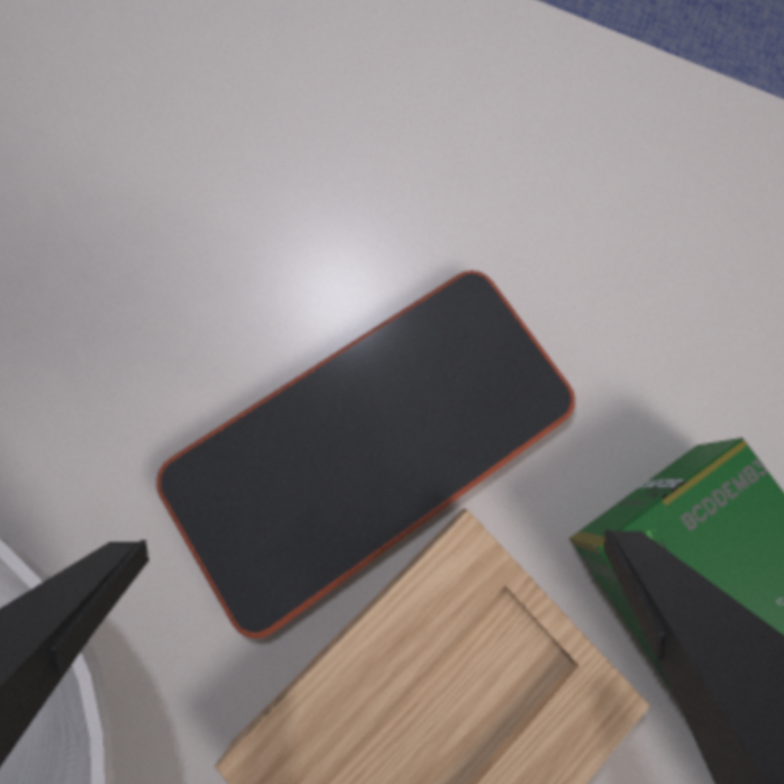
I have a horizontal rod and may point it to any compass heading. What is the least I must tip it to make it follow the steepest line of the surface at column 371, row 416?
0°
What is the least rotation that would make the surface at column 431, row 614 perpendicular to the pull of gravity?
0°
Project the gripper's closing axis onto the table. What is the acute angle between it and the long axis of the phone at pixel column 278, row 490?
34°
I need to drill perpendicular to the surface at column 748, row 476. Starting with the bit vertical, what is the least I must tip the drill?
0°
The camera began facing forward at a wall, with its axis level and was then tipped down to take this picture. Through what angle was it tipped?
80°
